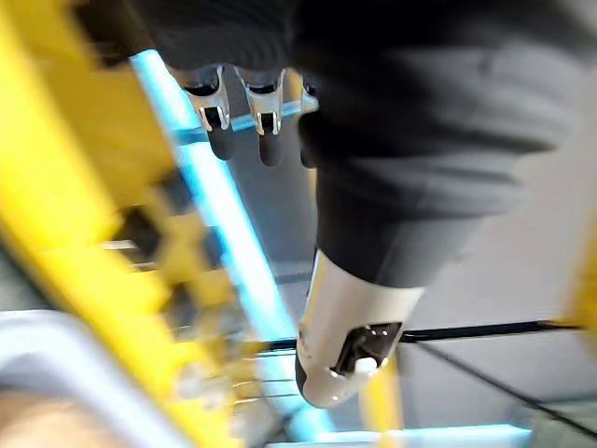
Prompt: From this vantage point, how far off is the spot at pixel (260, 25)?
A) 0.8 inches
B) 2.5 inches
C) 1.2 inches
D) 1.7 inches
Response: B

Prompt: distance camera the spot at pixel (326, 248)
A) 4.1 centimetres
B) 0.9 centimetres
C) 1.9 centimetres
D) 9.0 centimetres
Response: D

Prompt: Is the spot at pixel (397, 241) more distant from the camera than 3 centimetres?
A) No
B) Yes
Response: B

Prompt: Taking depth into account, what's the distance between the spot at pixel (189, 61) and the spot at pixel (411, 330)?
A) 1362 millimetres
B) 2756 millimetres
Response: A

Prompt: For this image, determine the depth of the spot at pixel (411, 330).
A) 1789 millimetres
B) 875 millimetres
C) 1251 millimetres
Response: C

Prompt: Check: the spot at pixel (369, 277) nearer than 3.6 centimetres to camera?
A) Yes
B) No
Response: B

